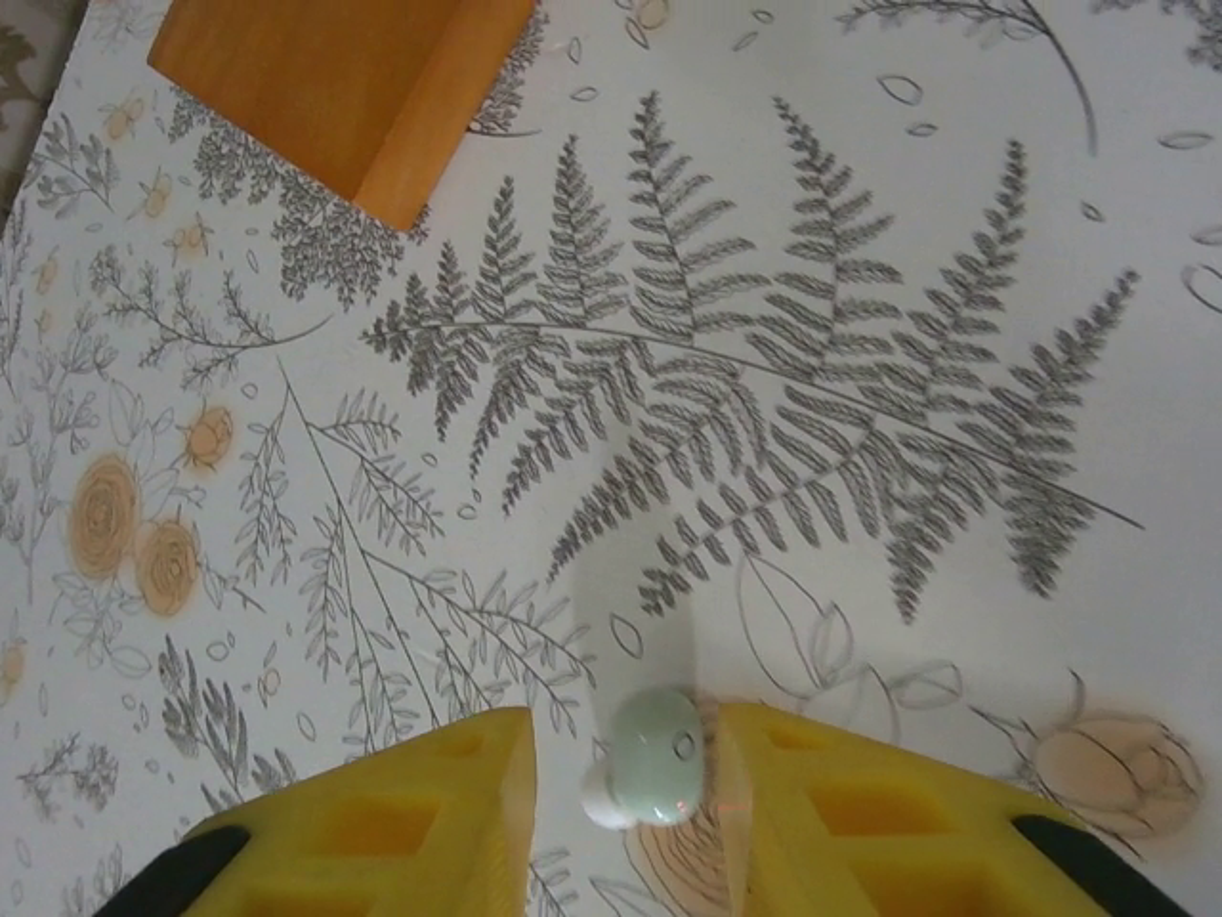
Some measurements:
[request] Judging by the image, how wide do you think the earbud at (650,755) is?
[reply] 1.9 cm
